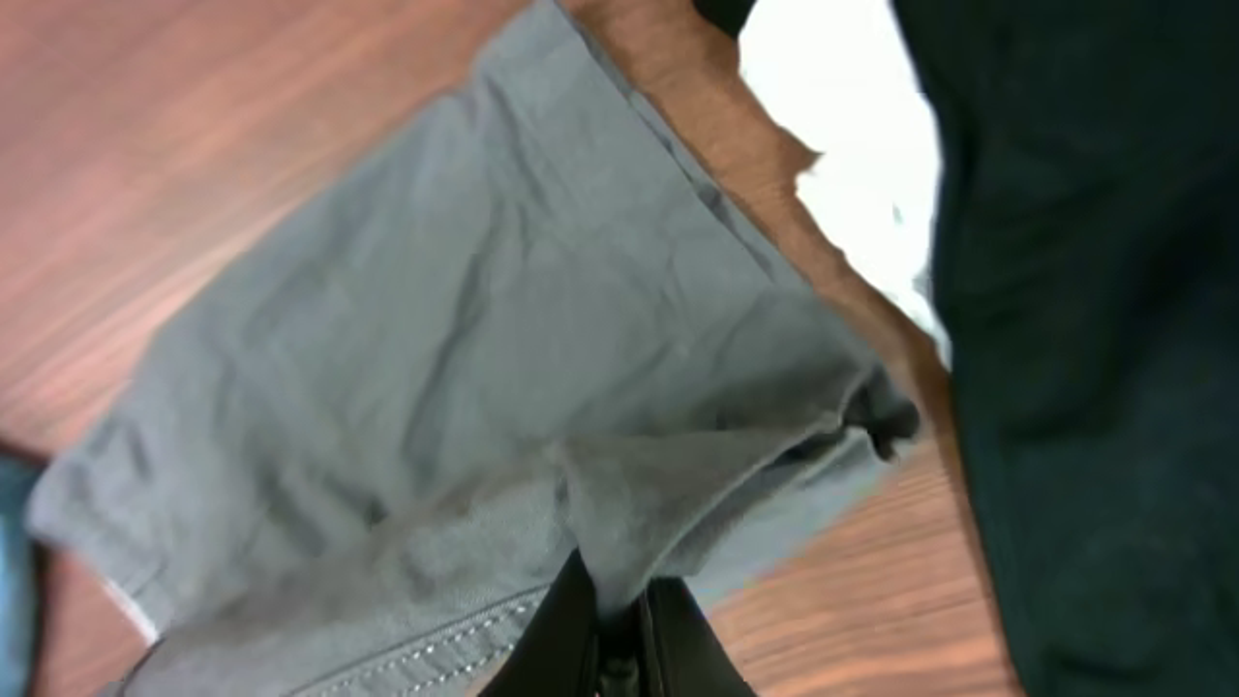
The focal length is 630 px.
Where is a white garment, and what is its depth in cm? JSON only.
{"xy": [827, 76], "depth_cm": 28.0}
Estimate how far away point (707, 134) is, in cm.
32.8
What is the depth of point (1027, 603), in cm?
31.2
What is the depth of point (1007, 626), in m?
0.316
